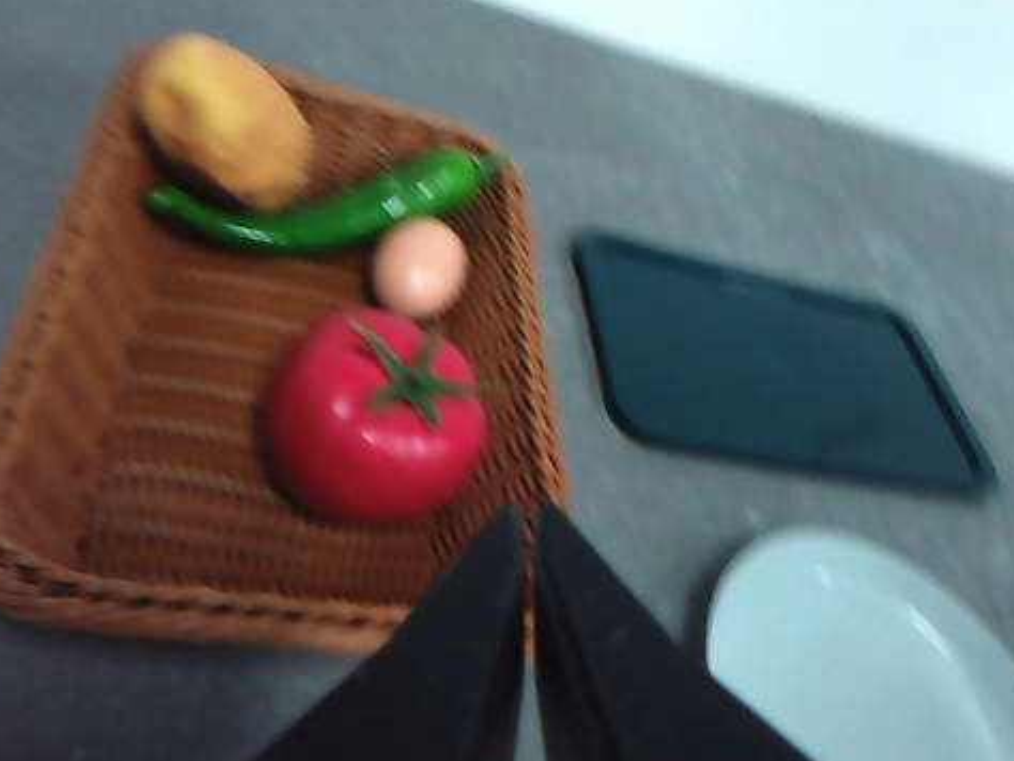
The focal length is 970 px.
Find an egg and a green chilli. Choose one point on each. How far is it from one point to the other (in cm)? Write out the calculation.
Egg: pixel (418, 268), depth ≈ 44.3 cm
Green chilli: pixel (332, 210), depth ≈ 46.0 cm
Difference across the image ≈ 5.1 cm
Depth difference = 46.0 − 44.3 = 1.7 cm
Distance = √(difference across the image² + depth difference²) = √(5.1² + 1.7²) = 5.4 cm
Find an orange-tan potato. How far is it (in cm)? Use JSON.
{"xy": [225, 116], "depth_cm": 39.8}
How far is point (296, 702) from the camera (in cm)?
33.5
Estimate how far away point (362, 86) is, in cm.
60.9
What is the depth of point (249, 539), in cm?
35.9
